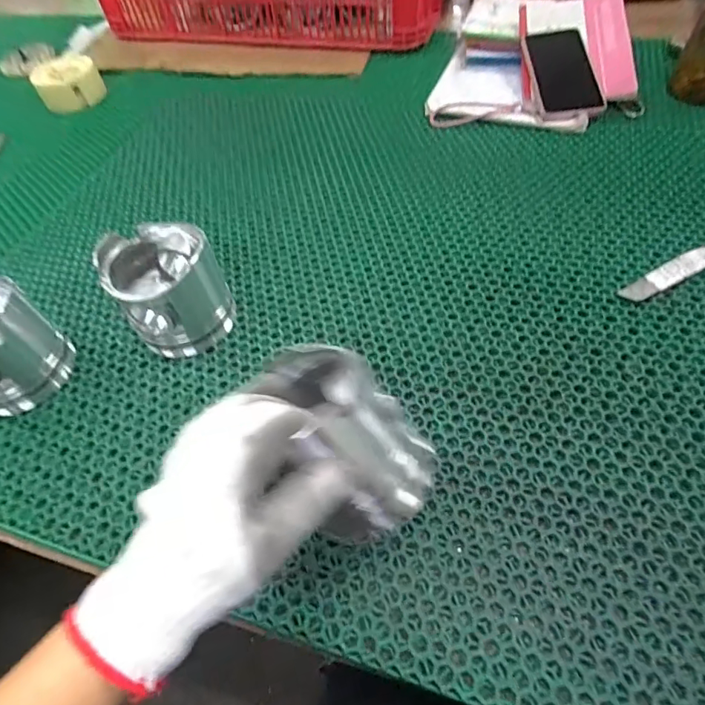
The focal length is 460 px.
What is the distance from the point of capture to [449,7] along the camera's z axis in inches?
35.74

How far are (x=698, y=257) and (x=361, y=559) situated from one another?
0.412 m

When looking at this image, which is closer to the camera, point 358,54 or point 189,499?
point 189,499

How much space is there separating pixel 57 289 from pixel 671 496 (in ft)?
1.915

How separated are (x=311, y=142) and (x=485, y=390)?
1.376ft

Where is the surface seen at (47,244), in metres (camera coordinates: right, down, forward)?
(-0.356, -0.126, 0.542)

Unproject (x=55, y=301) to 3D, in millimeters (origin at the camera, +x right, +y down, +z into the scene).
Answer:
(-307, -52, 479)

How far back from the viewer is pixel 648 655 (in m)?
0.274

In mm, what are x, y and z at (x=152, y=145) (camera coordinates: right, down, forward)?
(-279, -289, 648)

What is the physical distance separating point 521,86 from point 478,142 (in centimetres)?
11.5

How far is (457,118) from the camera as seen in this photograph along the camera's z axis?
61.5 centimetres

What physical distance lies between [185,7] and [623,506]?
0.946m

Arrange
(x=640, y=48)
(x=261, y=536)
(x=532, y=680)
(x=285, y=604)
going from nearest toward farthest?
(x=261, y=536), (x=532, y=680), (x=285, y=604), (x=640, y=48)

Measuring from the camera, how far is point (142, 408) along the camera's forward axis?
40.0cm

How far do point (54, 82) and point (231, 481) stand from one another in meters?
0.783

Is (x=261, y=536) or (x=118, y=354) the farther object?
(x=118, y=354)

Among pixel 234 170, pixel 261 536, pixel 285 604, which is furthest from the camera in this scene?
pixel 234 170

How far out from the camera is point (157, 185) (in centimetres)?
58.9

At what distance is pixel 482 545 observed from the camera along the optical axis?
31.7 cm

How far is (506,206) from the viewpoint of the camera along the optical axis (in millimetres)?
514

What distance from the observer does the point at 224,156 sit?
0.612 m

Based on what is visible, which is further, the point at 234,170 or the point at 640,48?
the point at 640,48

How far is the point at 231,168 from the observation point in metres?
0.596
